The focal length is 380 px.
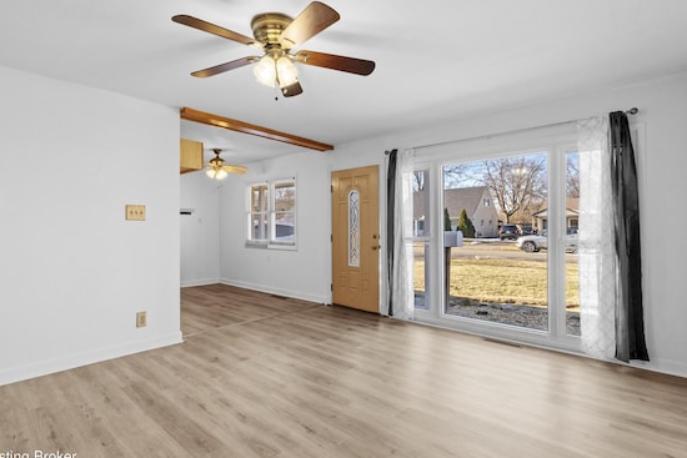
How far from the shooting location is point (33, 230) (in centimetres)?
304

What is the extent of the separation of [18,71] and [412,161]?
398 centimetres

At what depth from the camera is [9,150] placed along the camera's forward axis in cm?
292

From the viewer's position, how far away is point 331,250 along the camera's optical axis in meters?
5.82

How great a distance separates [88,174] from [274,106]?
1862 mm

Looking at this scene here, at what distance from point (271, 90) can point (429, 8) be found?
5.83 feet

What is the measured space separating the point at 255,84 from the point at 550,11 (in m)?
2.28

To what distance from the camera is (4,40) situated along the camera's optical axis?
2.45 meters

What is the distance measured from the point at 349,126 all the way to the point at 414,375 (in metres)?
2.98

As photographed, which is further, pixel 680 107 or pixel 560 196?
pixel 560 196

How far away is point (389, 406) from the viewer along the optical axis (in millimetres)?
2608

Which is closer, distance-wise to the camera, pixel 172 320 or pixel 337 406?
pixel 337 406

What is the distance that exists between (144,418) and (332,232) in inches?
147

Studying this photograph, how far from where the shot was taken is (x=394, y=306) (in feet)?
16.3

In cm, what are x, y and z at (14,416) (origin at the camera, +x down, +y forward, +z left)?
(121, 244, 213)

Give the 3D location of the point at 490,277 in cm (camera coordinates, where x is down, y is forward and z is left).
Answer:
(62, 491, -189)

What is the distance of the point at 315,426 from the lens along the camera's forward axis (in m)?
2.36

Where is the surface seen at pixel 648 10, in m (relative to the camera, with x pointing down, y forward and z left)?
(-1.27, 2.16, -1.77)

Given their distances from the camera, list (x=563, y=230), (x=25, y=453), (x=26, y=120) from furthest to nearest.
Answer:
1. (x=563, y=230)
2. (x=26, y=120)
3. (x=25, y=453)

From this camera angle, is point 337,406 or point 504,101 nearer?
point 337,406

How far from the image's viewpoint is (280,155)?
21.6ft

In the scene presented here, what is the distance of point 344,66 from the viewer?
229 centimetres

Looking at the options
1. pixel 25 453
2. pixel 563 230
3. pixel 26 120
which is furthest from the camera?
pixel 563 230
